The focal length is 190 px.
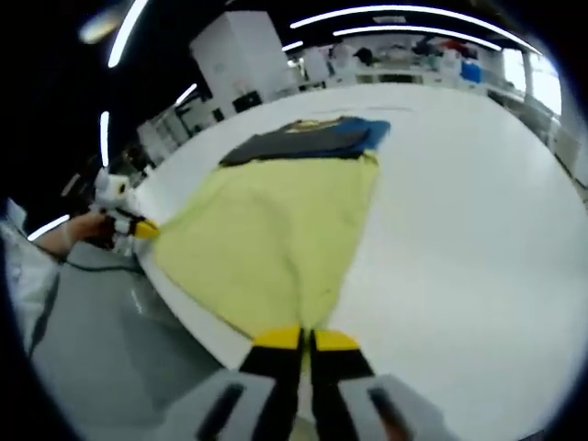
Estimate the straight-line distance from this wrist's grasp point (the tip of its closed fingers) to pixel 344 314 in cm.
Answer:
1.8

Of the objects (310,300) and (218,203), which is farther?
(218,203)

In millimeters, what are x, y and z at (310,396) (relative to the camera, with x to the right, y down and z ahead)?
(4, 97, 89)

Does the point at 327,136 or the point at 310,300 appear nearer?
the point at 310,300

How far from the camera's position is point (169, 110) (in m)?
3.731

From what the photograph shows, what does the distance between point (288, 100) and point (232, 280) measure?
1.098 m

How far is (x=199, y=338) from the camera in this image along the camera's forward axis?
0.137 meters

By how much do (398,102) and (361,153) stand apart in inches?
15.26

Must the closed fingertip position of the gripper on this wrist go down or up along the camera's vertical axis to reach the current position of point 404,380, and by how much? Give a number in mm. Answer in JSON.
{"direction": "down", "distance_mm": 29}

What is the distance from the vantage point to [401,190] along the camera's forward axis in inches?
6.96

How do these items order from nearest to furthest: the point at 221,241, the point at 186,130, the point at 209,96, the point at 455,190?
the point at 455,190 → the point at 221,241 → the point at 209,96 → the point at 186,130

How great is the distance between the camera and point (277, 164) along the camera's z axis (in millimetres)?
294

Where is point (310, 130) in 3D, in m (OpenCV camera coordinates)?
(0.014, -0.227, 0.361)

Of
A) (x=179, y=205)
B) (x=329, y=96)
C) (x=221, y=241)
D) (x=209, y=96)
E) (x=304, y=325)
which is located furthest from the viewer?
(x=209, y=96)

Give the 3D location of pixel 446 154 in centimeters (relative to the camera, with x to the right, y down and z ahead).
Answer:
(20.0, -11.6, 19.5)

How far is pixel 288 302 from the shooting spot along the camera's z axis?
13.6 centimetres

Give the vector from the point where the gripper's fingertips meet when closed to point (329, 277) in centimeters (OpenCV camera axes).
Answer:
(0.8, -2.6, 1.1)

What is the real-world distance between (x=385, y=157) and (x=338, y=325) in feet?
0.707

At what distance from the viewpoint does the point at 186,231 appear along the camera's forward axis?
0.259 meters

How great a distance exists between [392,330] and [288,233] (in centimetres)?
12.2

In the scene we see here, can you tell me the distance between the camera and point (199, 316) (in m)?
0.153

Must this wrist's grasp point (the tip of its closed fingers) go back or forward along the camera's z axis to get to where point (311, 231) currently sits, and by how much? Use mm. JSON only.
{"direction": "forward", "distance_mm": 45}

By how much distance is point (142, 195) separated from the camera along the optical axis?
0.690 meters

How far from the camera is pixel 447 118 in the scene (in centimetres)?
27.4

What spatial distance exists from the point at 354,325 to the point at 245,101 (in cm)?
295.7

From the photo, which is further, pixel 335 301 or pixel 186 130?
pixel 186 130

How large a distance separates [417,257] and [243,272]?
0.148 m
